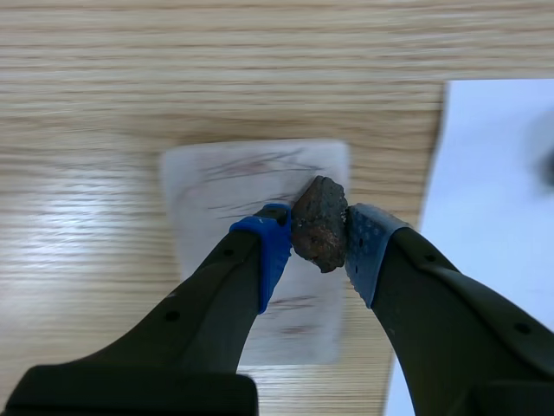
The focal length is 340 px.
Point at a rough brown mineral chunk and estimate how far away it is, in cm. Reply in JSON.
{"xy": [318, 237], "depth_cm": 12.7}
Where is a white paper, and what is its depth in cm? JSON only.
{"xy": [489, 203], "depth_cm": 12.6}
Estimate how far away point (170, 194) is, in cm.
11.4
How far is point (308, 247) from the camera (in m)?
0.13
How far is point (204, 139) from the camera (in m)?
0.12
